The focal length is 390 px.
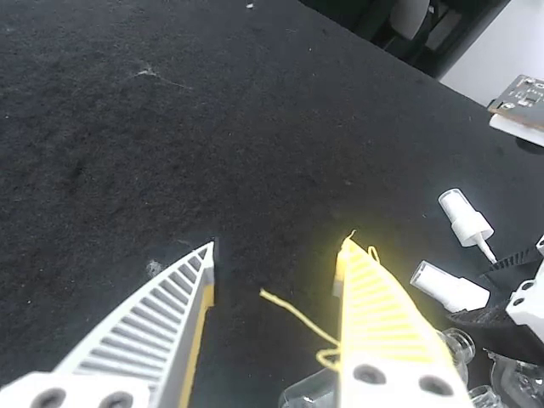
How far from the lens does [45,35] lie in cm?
27.4

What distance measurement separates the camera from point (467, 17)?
1569mm

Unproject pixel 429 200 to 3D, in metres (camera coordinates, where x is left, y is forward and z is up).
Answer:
(-0.132, 0.304, -0.002)

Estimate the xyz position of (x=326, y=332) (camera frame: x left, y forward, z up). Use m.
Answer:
(-0.036, 0.214, -0.074)

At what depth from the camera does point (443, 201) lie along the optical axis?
0.30 m

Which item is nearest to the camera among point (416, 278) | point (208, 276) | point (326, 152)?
point (208, 276)

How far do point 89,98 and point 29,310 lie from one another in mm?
141

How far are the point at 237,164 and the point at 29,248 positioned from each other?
0.13 metres

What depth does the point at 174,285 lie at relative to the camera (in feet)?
0.36

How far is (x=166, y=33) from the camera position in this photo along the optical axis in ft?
1.05

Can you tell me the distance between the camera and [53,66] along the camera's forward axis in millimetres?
260

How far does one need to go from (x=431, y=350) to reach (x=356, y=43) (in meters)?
0.39

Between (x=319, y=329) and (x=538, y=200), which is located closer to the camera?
(x=319, y=329)

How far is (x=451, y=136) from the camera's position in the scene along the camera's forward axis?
368mm

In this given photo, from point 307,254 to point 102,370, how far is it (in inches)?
6.66

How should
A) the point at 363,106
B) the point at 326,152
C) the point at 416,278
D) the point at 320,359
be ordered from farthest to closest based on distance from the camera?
1. the point at 363,106
2. the point at 326,152
3. the point at 416,278
4. the point at 320,359

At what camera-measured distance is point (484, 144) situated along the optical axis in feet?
1.24

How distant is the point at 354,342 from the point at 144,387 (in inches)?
1.82

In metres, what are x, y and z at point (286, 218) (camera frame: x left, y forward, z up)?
(-0.016, 0.249, -0.014)

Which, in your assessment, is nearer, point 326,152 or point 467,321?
point 467,321

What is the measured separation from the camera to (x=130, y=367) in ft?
0.27

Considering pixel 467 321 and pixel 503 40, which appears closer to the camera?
pixel 467 321

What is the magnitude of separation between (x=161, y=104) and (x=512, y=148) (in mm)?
347
